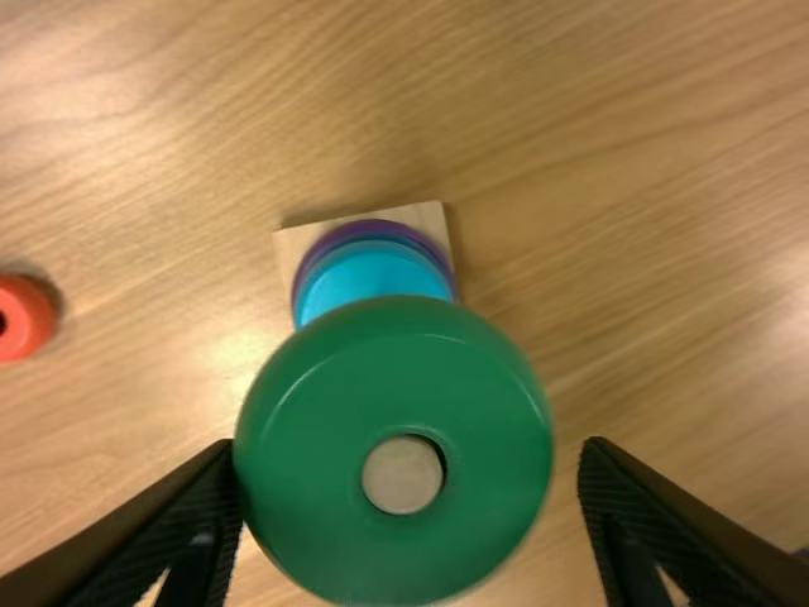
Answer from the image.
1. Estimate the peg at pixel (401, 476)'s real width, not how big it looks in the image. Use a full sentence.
The physical width of the peg at pixel (401, 476) comes out to 1.4 centimetres.
